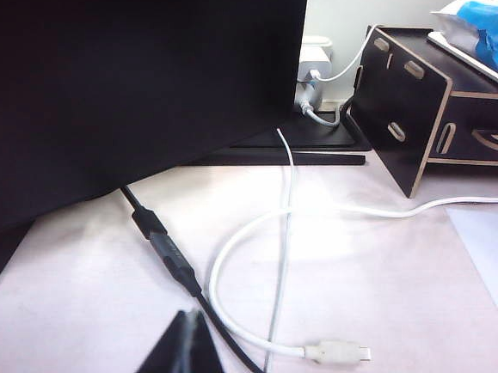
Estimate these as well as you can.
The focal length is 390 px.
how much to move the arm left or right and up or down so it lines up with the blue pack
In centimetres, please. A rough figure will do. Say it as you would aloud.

Right: twenty-three centimetres, up: three centimetres

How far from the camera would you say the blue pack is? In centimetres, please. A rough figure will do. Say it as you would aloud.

Thirty-five centimetres

